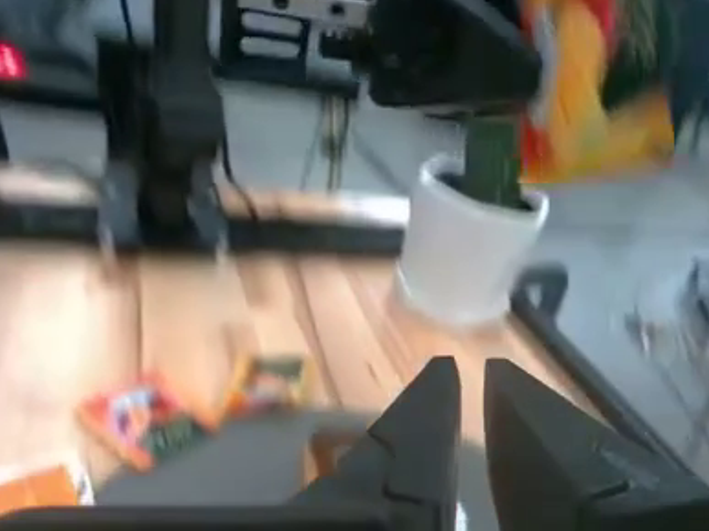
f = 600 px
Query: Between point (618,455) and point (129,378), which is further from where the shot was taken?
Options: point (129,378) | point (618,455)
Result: point (129,378)
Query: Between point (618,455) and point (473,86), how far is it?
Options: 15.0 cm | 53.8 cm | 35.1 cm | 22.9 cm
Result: 15.0 cm
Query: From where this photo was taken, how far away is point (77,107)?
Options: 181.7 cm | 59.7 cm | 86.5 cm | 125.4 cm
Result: 86.5 cm
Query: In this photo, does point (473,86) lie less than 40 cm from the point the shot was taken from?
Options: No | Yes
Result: Yes
